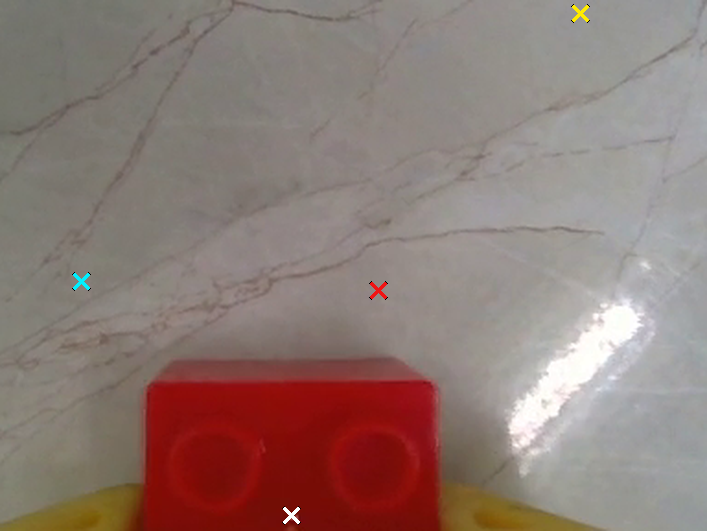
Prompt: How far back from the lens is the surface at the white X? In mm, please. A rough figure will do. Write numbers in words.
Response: seventy-six millimetres

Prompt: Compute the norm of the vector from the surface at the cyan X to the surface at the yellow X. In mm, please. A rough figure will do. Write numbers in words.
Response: seventy-six millimetres

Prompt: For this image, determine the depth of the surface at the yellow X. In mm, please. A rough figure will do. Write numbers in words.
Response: one hundred millimetres

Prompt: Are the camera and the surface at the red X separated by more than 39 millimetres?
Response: yes

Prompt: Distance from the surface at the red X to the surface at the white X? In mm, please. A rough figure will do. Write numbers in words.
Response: thirty-two millimetres

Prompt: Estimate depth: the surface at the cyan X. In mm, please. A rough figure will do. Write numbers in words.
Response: ninety-one millimetres

